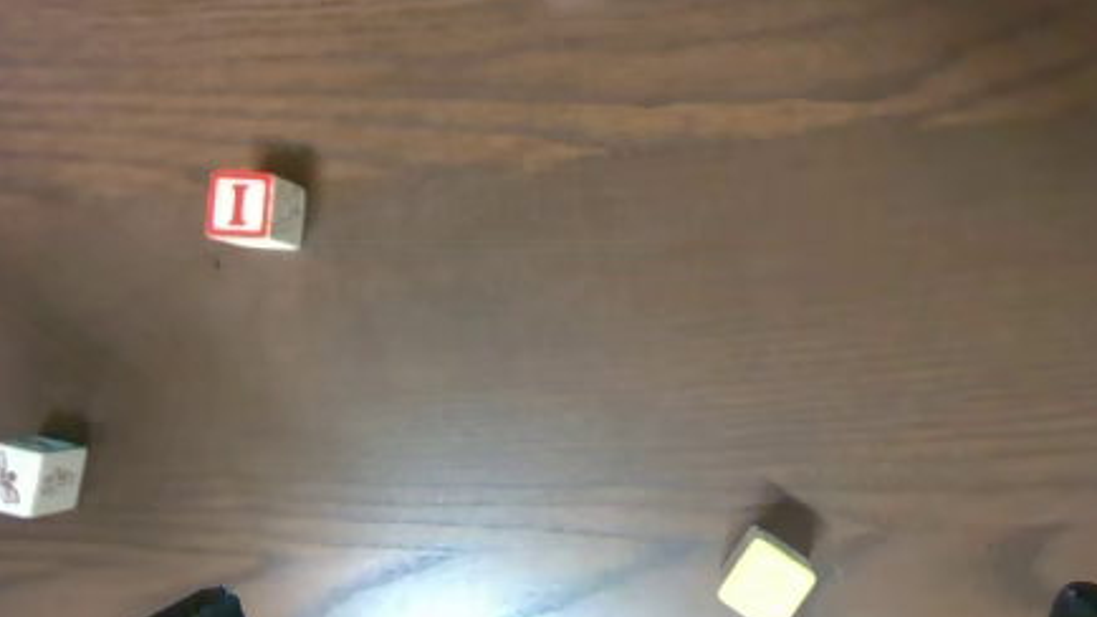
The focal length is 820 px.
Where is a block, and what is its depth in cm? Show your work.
Pixel: (772, 577)
Opposite edges: (730, 557), (799, 604)
Apparent span = sqrt((799 - 730)**2 + (604 - 557)**2) = 83 px
Actual span ~ 3.4 cm
Distance from the camera = focal length * actual span / apparent span = 820 * 3.4 / 83 = 33.6 cm
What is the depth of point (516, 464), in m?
0.379
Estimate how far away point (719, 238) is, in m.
0.374
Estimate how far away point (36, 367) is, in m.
0.403
